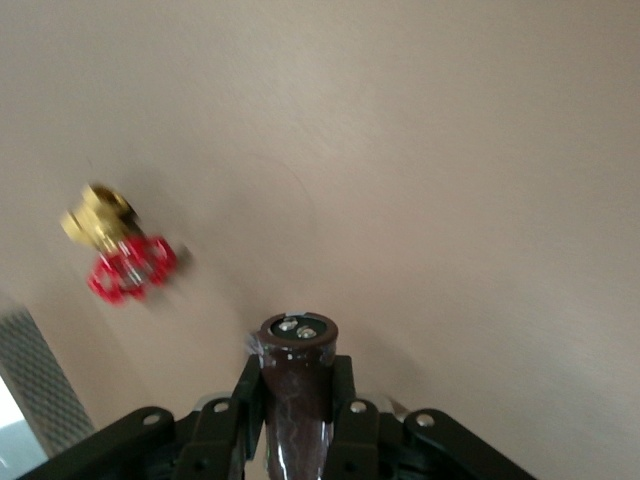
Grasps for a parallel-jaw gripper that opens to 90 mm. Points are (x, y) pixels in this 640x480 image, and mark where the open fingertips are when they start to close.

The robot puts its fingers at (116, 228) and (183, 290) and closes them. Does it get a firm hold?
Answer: Yes

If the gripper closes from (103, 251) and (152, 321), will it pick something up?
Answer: Yes

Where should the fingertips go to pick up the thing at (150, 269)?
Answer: [[124, 305], [166, 225]]

